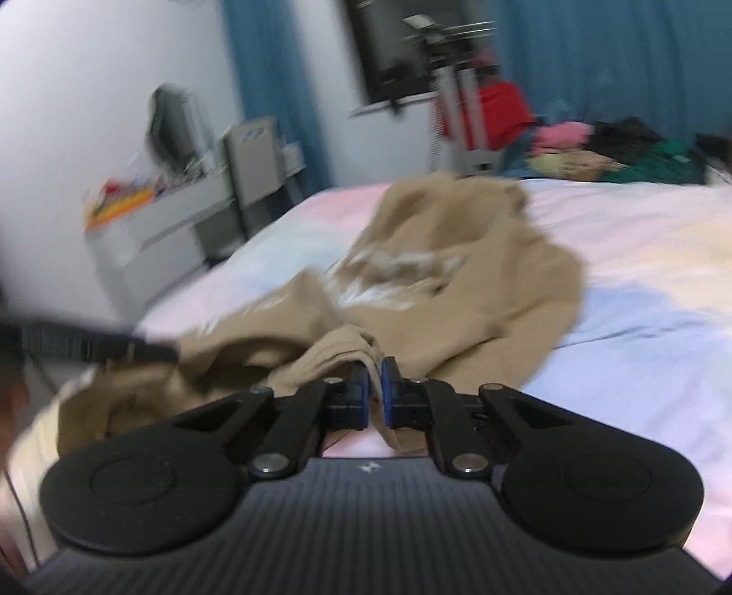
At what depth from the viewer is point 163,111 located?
1.286m

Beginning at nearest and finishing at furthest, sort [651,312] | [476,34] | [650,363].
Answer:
[650,363] < [651,312] < [476,34]

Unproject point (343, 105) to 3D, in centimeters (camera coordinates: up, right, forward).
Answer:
(99.3, -16.1, 170.5)

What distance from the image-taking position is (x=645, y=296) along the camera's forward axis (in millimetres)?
250

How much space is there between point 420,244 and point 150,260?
3.655 ft

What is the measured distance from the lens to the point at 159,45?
1.192m

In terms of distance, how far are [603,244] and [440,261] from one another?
22.8cm

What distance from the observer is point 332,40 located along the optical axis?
4.962 ft

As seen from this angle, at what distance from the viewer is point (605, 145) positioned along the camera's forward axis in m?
0.964

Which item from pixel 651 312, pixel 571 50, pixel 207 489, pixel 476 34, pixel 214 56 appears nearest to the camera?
pixel 207 489

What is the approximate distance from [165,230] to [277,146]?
26.08 inches

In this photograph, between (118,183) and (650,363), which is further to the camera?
(118,183)

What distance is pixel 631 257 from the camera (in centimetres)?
30.6

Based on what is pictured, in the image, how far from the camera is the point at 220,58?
1.581m

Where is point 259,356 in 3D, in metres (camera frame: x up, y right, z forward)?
(-0.044, -0.069, 0.196)

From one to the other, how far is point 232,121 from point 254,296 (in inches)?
71.77

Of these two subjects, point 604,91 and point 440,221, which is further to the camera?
point 604,91

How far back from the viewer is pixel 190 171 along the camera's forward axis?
4.747 feet

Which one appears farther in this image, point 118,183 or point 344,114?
point 344,114

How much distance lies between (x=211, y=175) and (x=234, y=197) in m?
0.154

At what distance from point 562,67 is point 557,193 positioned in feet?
3.647

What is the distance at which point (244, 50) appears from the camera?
1581 mm

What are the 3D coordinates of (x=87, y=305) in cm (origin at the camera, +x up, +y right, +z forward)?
(-9.0, -122.8, 107.7)
